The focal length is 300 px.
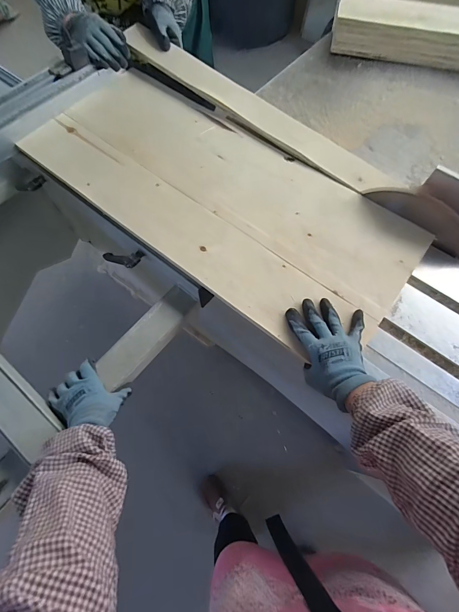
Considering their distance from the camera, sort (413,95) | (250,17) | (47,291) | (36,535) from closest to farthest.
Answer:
(36,535) < (413,95) < (47,291) < (250,17)

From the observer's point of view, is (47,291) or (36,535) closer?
(36,535)

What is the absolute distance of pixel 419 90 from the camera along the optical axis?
2.382ft

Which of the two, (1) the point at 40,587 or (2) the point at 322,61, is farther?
(2) the point at 322,61

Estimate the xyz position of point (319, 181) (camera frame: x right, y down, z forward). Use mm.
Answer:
(181, -251, 603)

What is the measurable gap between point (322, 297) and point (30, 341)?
1451 mm

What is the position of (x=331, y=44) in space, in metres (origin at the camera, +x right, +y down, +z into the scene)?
(0.270, -0.694, 0.795)

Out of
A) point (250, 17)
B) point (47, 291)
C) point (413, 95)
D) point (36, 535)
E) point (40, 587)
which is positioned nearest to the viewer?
point (40, 587)

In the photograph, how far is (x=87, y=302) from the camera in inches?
59.88

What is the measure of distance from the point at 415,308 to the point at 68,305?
1485 mm

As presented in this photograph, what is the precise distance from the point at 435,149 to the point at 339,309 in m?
0.464

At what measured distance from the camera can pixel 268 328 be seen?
490mm

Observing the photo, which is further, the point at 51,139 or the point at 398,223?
the point at 51,139

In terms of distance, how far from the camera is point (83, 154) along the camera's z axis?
2.079 feet

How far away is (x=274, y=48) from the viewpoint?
6.341 ft

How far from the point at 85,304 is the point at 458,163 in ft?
5.034

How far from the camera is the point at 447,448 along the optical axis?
0.284m

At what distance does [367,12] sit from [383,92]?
18.0cm

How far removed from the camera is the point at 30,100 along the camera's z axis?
63.7 centimetres

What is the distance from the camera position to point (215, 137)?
0.657 m

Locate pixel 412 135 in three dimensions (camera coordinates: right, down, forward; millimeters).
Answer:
(411, -384, 673)

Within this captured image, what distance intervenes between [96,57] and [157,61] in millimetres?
133

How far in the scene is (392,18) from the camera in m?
0.703
